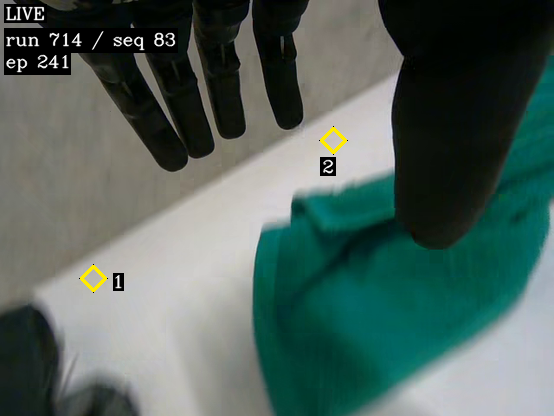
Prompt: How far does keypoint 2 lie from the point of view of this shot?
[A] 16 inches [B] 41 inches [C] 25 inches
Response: [C]

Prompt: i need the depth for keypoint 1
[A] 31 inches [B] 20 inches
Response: [B]

